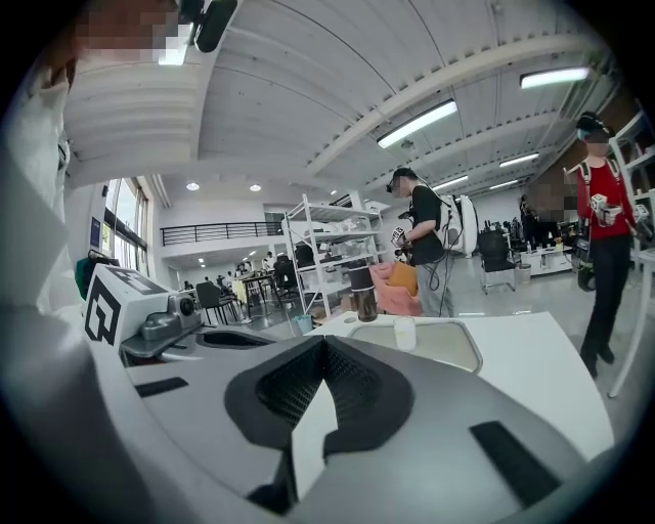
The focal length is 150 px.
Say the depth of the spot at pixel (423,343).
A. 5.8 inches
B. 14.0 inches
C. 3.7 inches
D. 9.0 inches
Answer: B
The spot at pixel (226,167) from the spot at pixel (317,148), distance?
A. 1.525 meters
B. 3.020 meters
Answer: A
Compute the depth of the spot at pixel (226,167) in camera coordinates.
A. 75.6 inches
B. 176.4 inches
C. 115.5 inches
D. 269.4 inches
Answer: A
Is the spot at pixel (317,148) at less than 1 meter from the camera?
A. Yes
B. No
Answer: B
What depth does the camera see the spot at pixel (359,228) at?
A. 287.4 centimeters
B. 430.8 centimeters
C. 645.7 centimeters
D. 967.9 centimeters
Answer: A
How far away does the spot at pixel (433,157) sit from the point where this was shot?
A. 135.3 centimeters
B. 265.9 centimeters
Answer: B
